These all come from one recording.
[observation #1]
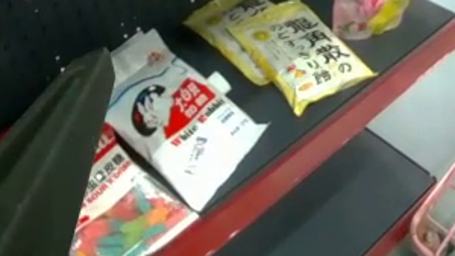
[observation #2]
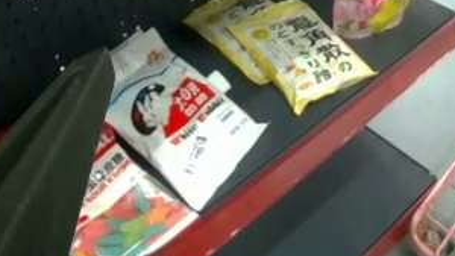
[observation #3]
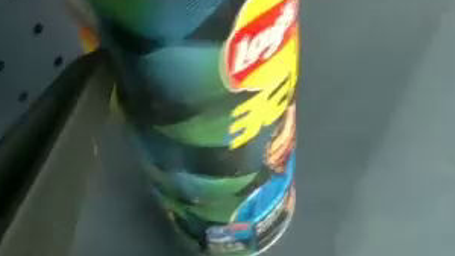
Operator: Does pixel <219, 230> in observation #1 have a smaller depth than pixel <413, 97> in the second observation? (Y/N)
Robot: Y
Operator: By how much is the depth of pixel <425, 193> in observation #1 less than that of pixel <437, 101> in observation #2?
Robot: 0.241 meters
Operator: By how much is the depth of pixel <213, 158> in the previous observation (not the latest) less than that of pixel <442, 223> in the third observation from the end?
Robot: 0.390 meters
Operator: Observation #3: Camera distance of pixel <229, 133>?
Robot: 0.142 meters
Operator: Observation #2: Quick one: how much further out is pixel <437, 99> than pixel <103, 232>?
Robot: 0.639 meters
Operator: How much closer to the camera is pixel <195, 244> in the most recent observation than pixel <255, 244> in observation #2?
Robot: 0.639 meters
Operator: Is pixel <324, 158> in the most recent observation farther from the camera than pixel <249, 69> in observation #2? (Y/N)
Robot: N
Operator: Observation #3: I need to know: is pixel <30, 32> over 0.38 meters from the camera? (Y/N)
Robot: N
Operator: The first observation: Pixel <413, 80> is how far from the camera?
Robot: 0.670 meters
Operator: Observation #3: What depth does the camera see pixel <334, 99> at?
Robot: 0.287 meters
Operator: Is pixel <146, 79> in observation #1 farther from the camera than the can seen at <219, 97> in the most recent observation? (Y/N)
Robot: Y
